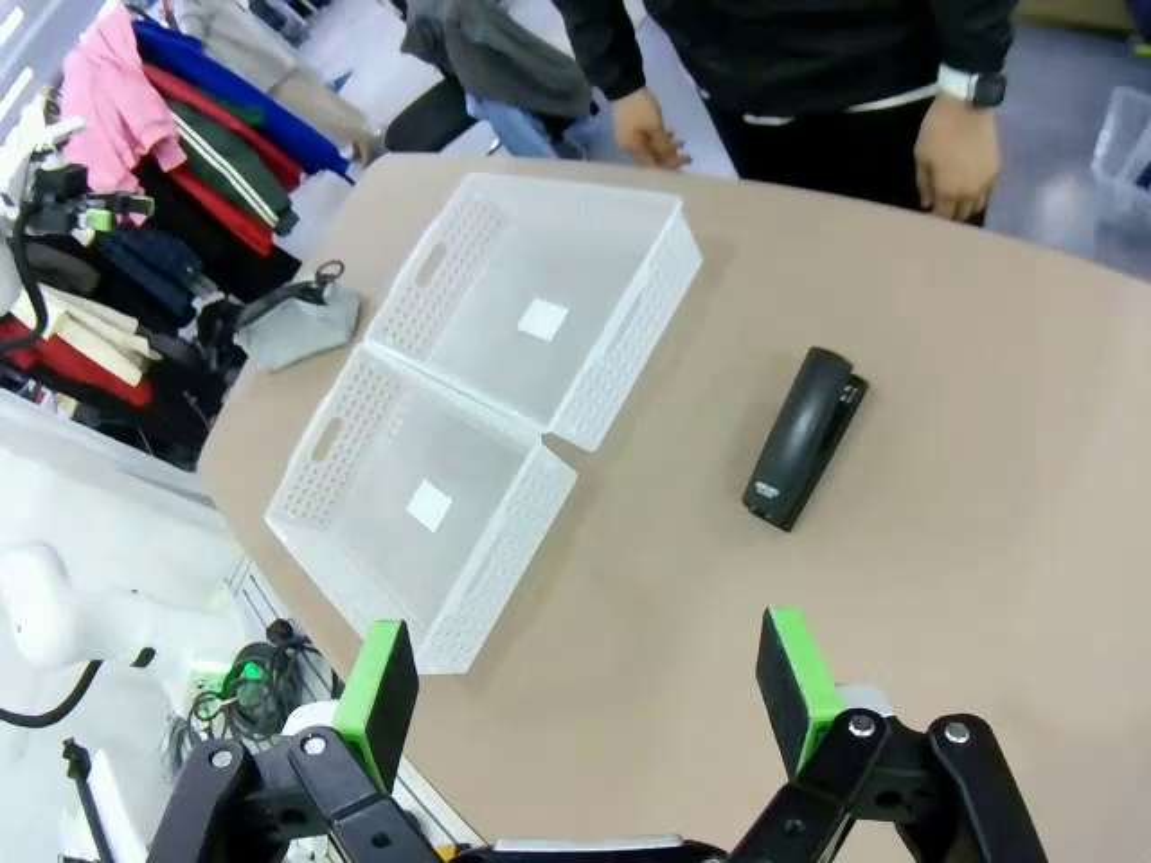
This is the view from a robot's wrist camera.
The camera is separated from the black stapler at (824,396) by 394 mm.
From one end to the other, the black stapler at (824,396) is roughly 115 mm.
